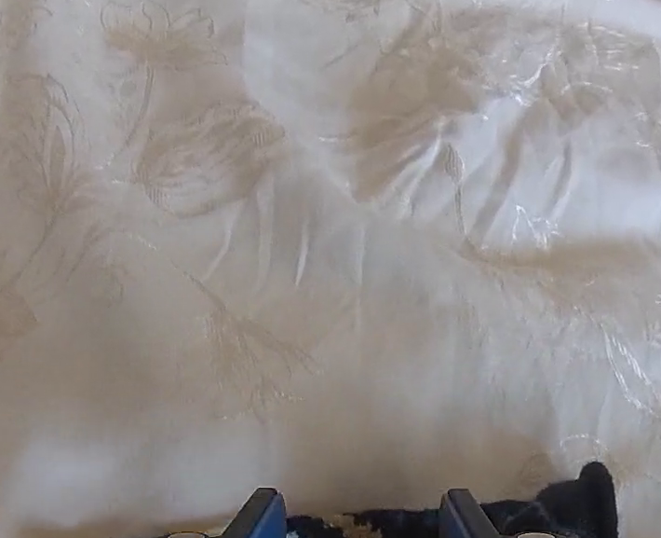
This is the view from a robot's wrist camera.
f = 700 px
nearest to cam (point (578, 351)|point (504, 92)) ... point (578, 351)
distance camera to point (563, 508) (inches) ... 8
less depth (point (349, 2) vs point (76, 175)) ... point (76, 175)
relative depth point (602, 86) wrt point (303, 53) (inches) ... 2
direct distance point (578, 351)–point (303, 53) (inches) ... 7
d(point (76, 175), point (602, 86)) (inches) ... 12
